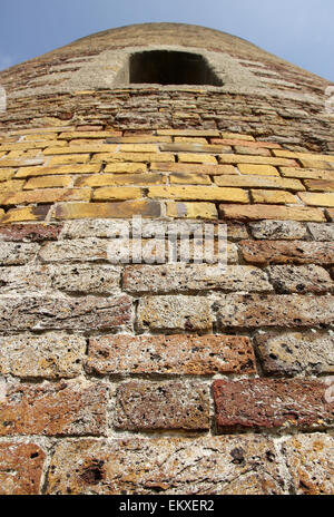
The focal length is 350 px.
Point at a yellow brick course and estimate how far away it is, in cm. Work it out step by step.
Position in the image: (107, 210)
Endpoints: (55, 212), (159, 207)
Size in pixels = √((159 - 55)² + (212 - 207)²) = 104 px
True size ≈ 20.2 cm
Distance = focal length · true size / size in pixels = 350 · 20.2 / 104 = 68.0 cm
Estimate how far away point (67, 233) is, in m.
0.637
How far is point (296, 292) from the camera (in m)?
0.571
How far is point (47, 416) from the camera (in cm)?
44.5
